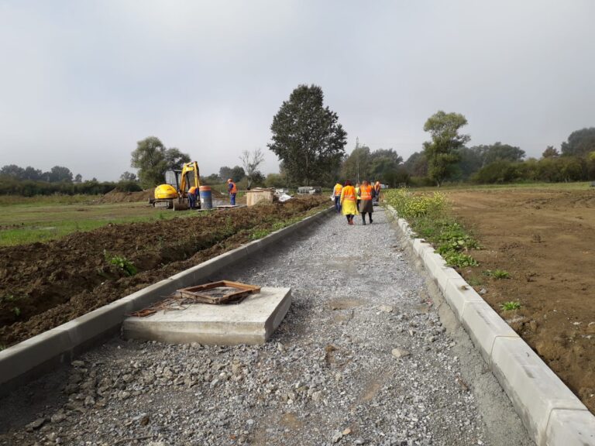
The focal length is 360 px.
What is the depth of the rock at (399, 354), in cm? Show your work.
Opposite edges: (391, 353), (410, 353)
True size ≈ 18.3 cm
Apparent size = 410 − 391 = 19 px
Distance from the camera = focal length × true size ÷ apparent size = 360 × 18.3 ÷ 19 = 346.7 cm
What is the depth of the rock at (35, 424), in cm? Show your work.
Opposite edges: (26, 430), (46, 418)
True size ≈ 15.8 cm
Apparent size = √((46 − 26)² + (430 − 418)²) = 23 px
Distance from the camera = focal length × true size ÷ apparent size = 360 × 15.8 ÷ 23 = 247.3 cm
